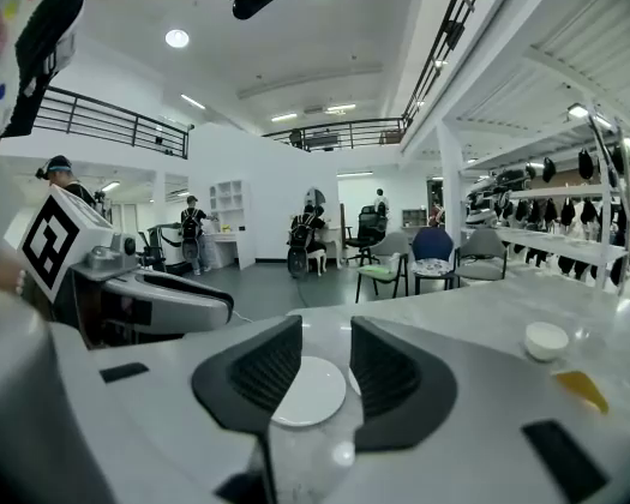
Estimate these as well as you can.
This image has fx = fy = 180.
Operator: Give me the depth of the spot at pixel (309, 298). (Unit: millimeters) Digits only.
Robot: 2176
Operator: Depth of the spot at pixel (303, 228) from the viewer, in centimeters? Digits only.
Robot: 261.6
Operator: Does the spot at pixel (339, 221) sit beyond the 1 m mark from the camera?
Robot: yes
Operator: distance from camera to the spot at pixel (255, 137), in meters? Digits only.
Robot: 3.169
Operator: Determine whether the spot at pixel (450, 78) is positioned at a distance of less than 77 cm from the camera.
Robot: no
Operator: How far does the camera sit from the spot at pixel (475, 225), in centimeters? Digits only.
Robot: 173.7
